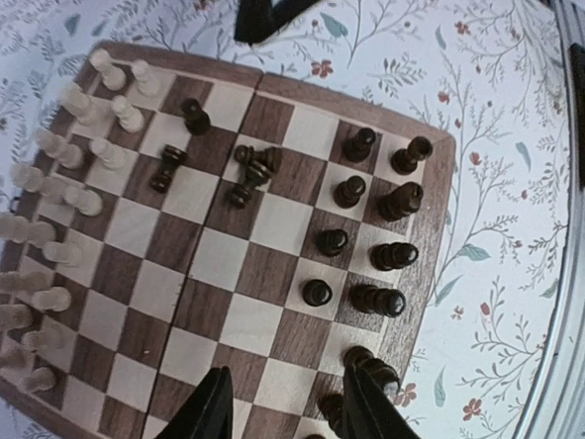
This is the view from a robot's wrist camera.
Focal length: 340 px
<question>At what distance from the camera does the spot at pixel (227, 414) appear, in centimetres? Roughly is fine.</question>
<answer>That's 9cm.</answer>
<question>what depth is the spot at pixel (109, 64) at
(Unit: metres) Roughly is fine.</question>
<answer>Looks like 0.18m.</answer>
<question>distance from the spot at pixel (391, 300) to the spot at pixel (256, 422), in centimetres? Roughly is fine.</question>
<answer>Around 11cm, point to point.</answer>
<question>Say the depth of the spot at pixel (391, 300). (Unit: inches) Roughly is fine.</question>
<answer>Estimated at 6in.</answer>
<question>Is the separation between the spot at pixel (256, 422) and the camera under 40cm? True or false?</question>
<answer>true</answer>
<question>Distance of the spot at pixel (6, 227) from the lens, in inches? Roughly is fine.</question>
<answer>That's 5in.</answer>
